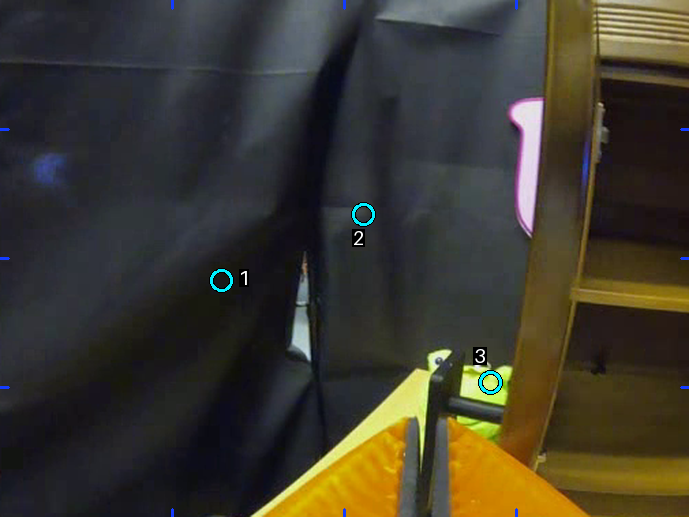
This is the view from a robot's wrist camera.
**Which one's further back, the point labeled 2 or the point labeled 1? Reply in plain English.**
The point labeled 2 lies farther out.

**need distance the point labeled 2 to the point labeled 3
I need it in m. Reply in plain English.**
~0.343 meters

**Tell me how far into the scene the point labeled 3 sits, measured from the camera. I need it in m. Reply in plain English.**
0.492 meters.

